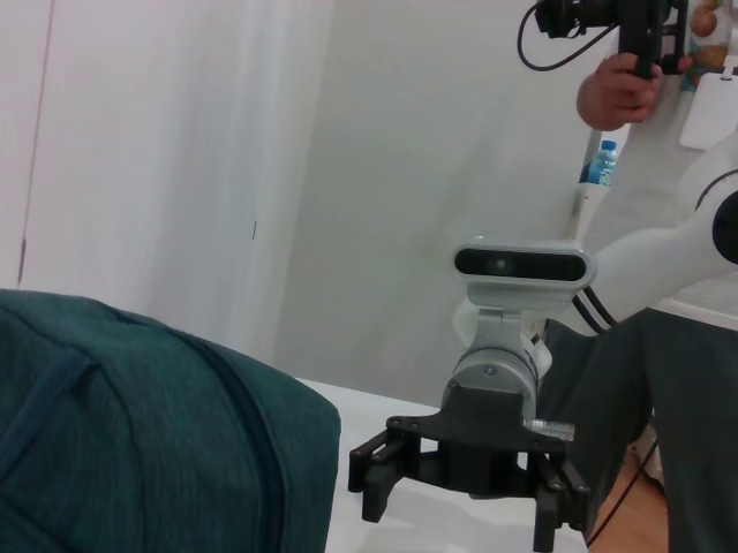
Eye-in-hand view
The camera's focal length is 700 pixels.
**Question:** Checking: how far is the spot at (408, 67) from my camera right now? Answer in millimetres.
**Answer:** 1744 mm

**Question:** Can you tell me which is farther away, the spot at (125, 36) or the spot at (662, 95)?
**Answer:** the spot at (662, 95)

**Question:** What distance is the spot at (383, 54) from the camera at? Answer in millimetres.
**Answer:** 1738 mm

**Question:** Estimate how far from the lens the spot at (524, 524) is. Answer in millimetres.
**Answer:** 634 mm

